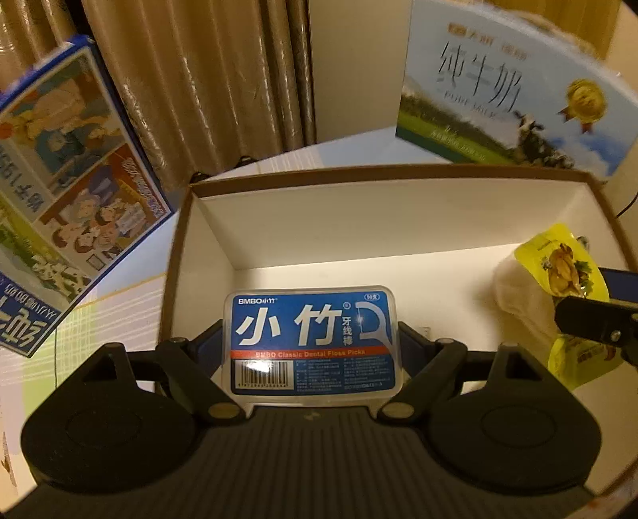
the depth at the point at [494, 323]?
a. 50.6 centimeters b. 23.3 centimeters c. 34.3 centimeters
b
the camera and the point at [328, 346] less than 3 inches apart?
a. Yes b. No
b
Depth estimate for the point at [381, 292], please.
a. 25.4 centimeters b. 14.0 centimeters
b
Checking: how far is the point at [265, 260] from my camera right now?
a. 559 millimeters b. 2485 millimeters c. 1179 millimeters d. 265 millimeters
d
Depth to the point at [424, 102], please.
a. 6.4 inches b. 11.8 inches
b
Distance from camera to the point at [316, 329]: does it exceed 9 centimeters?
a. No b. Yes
b
